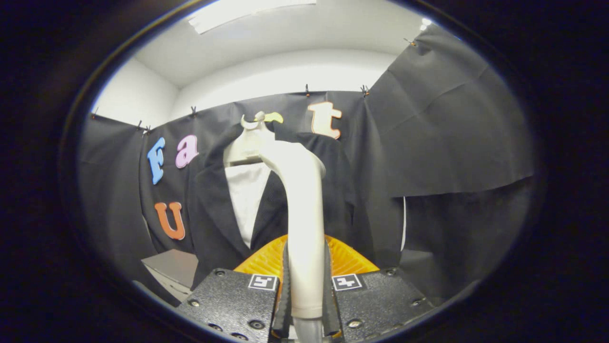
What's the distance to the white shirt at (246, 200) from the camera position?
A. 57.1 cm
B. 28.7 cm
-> B
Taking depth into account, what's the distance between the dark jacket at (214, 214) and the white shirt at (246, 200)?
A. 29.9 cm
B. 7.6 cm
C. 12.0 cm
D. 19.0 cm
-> B
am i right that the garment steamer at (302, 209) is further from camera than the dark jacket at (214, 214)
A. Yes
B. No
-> B
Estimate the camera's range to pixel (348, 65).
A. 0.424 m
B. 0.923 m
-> B
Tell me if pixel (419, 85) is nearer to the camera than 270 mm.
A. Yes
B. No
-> B
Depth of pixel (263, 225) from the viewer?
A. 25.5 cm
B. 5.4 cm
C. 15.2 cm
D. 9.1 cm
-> A
